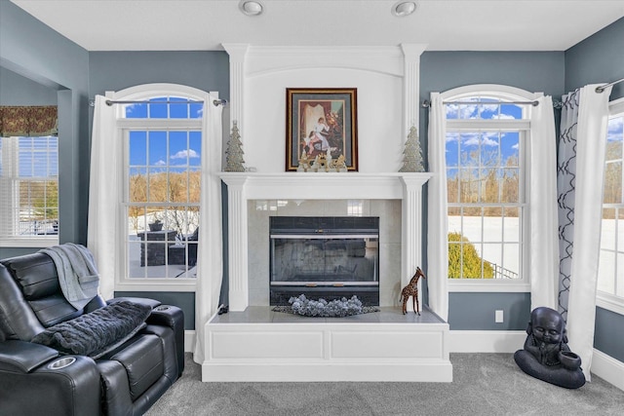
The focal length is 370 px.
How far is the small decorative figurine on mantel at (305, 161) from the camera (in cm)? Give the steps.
Endpoints: (304, 150), (298, 171)
Physical size ≈ 20.2 cm
Apparent size = √((304 - 298)² + (171 - 150)²) = 22 px
Distance from the camera = focal length · physical size / apparent size = 370 · 20.2 / 22 = 339.7 cm
